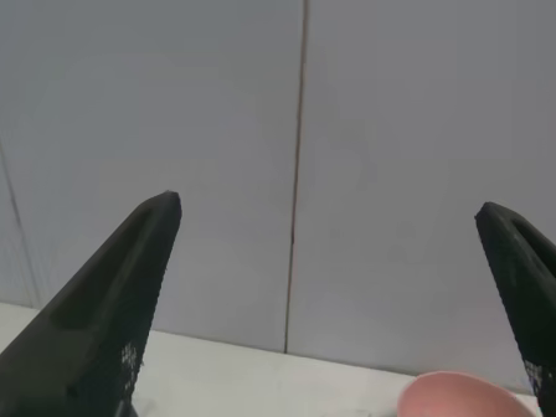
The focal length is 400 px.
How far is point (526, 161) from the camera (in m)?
0.415
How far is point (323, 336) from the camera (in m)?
0.561
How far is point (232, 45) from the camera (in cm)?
41.8
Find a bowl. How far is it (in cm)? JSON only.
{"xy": [456, 408], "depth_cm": 46.0}
